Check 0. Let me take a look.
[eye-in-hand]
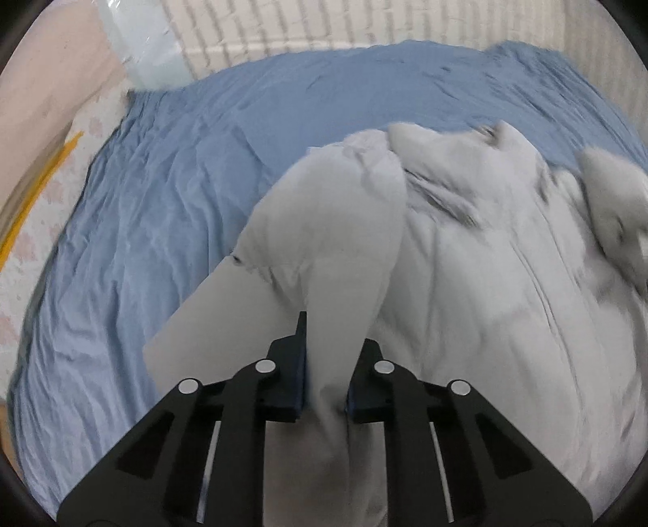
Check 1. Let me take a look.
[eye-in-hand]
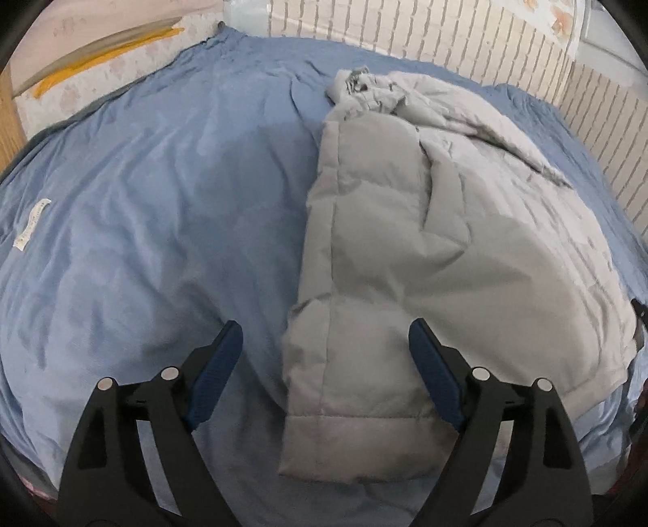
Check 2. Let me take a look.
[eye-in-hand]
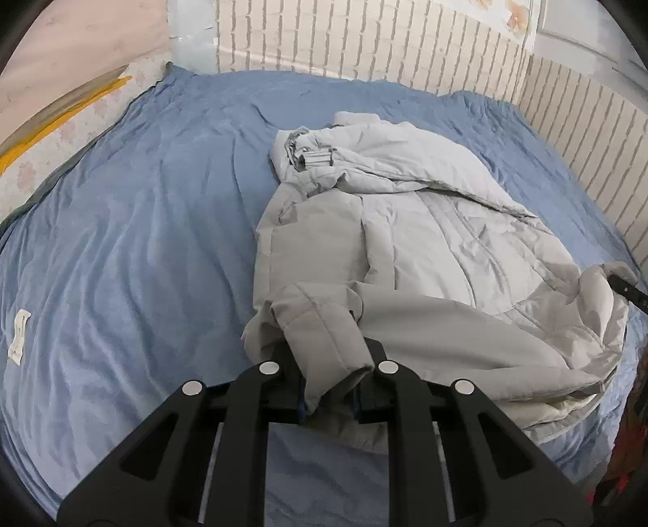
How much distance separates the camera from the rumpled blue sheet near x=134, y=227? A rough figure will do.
11 inches
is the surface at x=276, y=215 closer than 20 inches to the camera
yes
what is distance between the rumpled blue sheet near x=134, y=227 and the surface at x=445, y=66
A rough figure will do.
59 inches
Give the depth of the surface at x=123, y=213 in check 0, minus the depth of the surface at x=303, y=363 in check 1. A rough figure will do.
9 inches
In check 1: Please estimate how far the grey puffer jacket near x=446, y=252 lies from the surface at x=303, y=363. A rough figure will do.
4 inches
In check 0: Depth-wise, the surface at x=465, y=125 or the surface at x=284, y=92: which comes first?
the surface at x=465, y=125
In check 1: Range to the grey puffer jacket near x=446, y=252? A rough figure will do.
6 inches
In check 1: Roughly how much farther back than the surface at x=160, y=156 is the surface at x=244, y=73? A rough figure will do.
10 inches
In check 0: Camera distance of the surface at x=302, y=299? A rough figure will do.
6 inches
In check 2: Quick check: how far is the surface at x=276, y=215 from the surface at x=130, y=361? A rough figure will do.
9 inches
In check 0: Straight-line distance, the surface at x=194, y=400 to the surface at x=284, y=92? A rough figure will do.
23 inches
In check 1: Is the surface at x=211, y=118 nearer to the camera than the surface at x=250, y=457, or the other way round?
the surface at x=250, y=457
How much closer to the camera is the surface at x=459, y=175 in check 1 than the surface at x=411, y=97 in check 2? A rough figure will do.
27 inches
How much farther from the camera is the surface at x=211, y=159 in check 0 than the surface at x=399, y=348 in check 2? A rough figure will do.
9 inches
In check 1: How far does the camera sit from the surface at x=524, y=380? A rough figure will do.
4 inches
